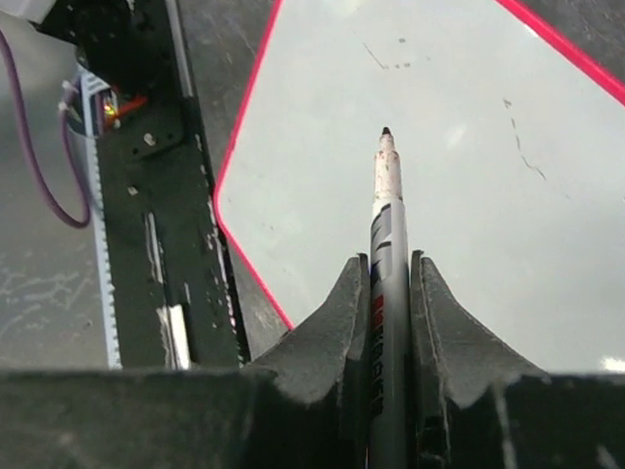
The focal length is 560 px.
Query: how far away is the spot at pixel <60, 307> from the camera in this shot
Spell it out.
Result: five hundred eighty millimetres
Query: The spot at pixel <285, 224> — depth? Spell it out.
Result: four hundred twenty-six millimetres
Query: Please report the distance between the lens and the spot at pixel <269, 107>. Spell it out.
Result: four hundred nine millimetres
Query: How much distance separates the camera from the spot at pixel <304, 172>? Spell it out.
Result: three hundred ninety-two millimetres
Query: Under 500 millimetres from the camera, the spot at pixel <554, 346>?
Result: yes
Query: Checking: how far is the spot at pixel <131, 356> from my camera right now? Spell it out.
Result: five hundred thirty-two millimetres
